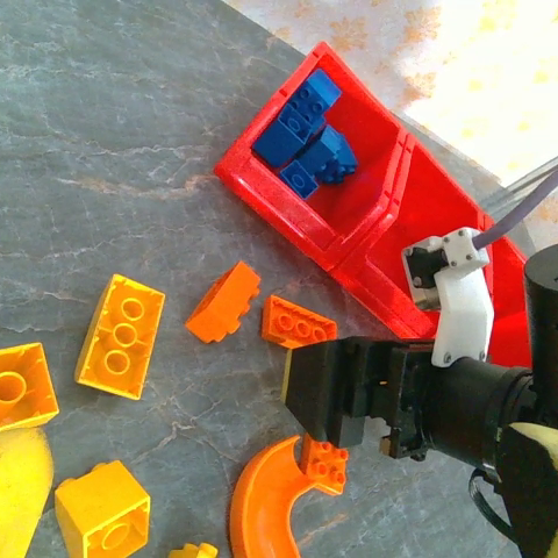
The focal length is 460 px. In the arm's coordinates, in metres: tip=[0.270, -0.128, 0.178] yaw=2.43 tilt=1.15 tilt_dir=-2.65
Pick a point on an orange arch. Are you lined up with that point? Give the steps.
Orange arch: pixel (262, 512)
Going straight down, the gripper lands at: (59, 512)
Gap right in the image ≈ 0.109 m
Gap up in the image ≈ 0.007 m
Image right, in the arm's axes = (cos(yaw), sin(yaw)) = (cos(2.43), sin(2.43)) = (-0.757, 0.653)
Image up, in the arm's axes = (-sin(yaw), cos(yaw)) = (-0.653, -0.757)
Move = gap right × image right + gap up × image up = 0.109 × (-0.757, 0.653) + 0.007 × (-0.653, -0.757) = (-0.087, 0.066) m
Target = tip + move = (0.270, -0.128) + (-0.087, 0.066) = (0.183, -0.062) m
Length of the move = √((-0.087)² + 0.066²) = 0.109 m
Lined up (within 0.02 m)? 0.109 ≥ 0.02, so no
